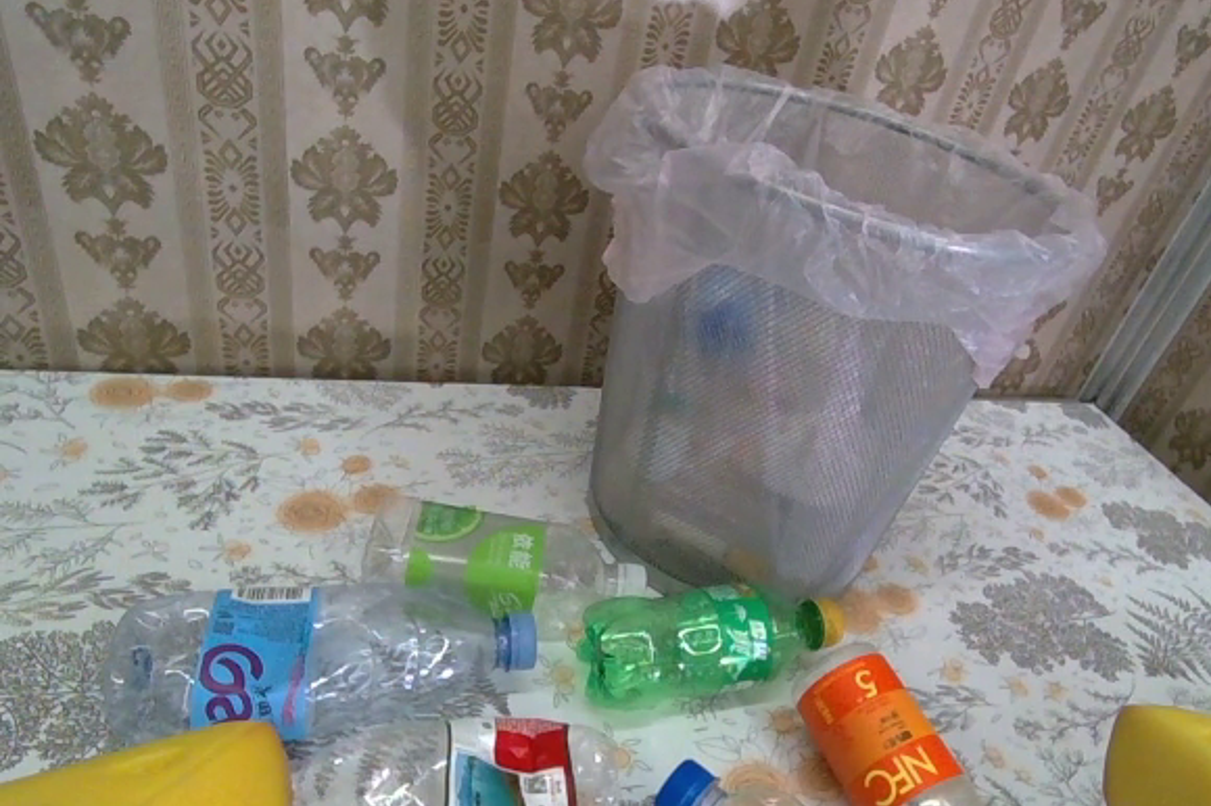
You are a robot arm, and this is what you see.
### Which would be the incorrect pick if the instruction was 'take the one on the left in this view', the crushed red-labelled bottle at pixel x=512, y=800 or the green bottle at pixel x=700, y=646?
The green bottle

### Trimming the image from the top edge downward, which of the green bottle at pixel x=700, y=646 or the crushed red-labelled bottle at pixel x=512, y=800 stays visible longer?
The crushed red-labelled bottle

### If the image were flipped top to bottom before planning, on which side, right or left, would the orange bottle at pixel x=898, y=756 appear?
Right

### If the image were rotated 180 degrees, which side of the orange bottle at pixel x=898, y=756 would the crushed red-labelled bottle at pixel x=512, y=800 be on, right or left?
Right

